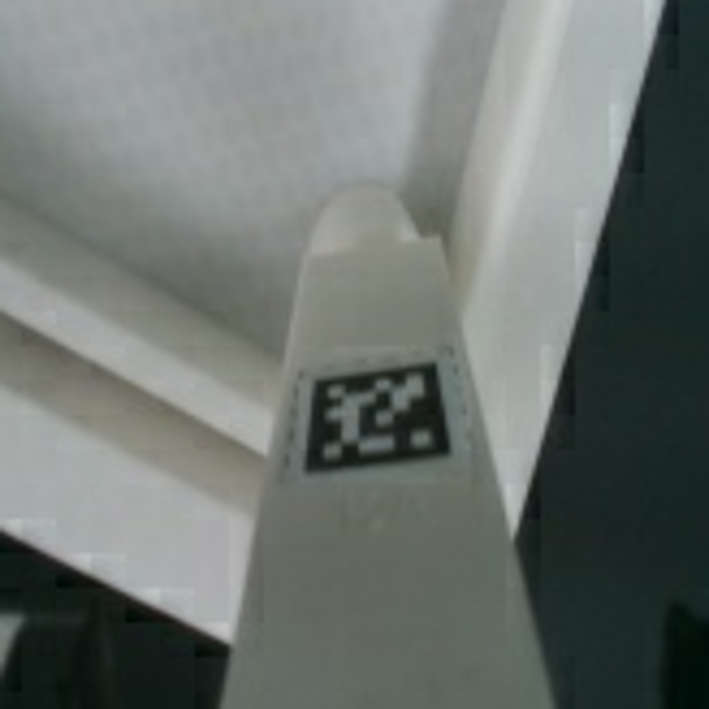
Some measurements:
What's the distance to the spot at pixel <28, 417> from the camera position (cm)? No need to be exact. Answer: That's 16 cm.
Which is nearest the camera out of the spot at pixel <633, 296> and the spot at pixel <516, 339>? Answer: Closer: the spot at pixel <516, 339>
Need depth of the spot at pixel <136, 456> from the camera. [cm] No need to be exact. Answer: The camera is 16 cm from the spot at pixel <136, 456>.
